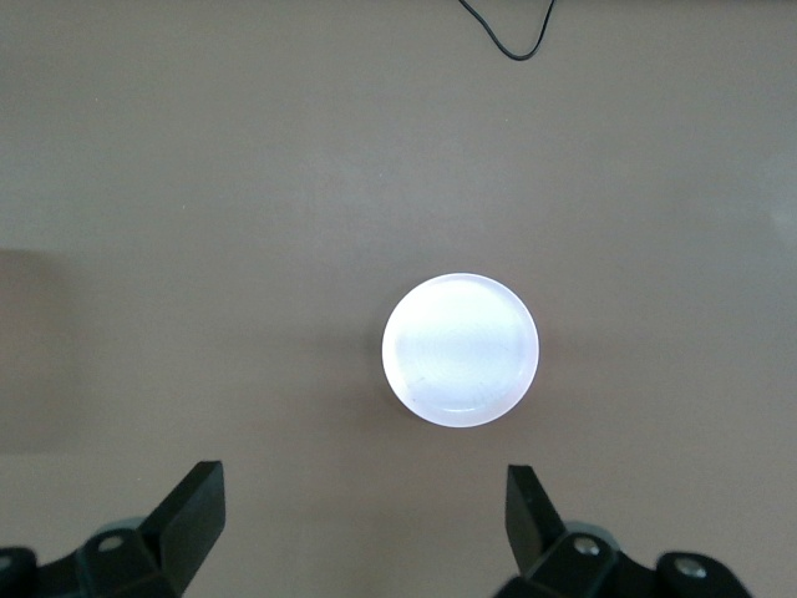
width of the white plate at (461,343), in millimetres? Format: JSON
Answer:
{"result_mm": 184}
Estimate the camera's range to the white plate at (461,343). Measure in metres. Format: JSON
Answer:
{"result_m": 0.584}
